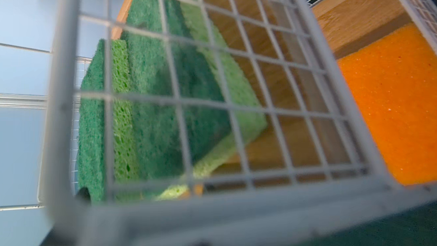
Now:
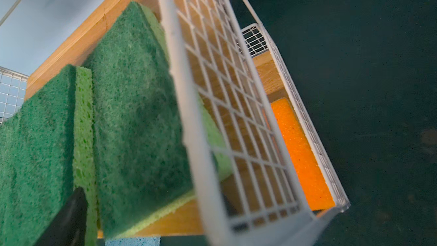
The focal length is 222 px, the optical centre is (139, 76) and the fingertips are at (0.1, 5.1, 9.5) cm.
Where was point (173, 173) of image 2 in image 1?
[187, 134]
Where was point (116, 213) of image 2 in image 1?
[149, 177]
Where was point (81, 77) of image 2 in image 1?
[115, 50]
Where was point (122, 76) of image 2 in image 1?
[145, 39]
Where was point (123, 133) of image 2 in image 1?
[149, 98]
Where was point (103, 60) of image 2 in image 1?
[132, 27]
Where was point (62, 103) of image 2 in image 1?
[98, 77]
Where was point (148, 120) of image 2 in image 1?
[167, 80]
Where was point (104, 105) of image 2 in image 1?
[136, 72]
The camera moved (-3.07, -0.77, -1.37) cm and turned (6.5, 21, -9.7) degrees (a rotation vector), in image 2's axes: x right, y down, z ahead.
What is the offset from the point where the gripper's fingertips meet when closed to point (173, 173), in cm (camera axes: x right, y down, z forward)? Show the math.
Same point in image 1: (187, 134)
Lens distortion: small
Without the rotation = (187, 134) rotated by (-6.5, -21, 9.7) degrees = (92, 162)
Shift in x = 92 - 173 = -81 px
Pixels from centre = 92 - 139 = -47 px
Depth = (focal length × move right - pixels from centre × move ahead) / shift = (222 × (-3.07) - (-47) × (-1.37)) / (-81) = (-681.54 - 64.39) / (-81) = -745.93 / (-81) = 9.2 cm
Right of the camera ≈ 1.4 cm
Down from the camera ≈ 3.8 cm
From the fingertips = (right, down, depth) - fingertips = (1.4, 3.8, 9.2) - (0.1, 5.1, 9.5) = (1.3, -1.3, -0.3) cm
Between the fingers? maybe
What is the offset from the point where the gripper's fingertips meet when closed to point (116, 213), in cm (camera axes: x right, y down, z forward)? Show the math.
Same point in image 1: (149, 177)
Lens distortion: small
Without the rotation = (149, 177) rotated by (-6.5, -21, 9.7) degrees = (41, 211)
Shift in x = 41 - 116 = -75 px
Pixels from centre = 41 - 139 = -98 px
Depth = (focal length × move right - pixels from centre × move ahead) / shift = (222 × (-3.07) - (-98) × (-1.37)) / (-75) = (-681.54 - 134.26) / (-75) = -815.8 / (-75) = 10.9 cm
Right of the camera ≈ -1.2 cm
Down from the camera ≈ 6.3 cm
From the fingertips = (right, down, depth) - fingertips = (-1.2, 6.3, 10.9) - (0.1, 5.1, 9.5) = (-1.3, 1.2, 1.4) cm
Between the fingers? maybe
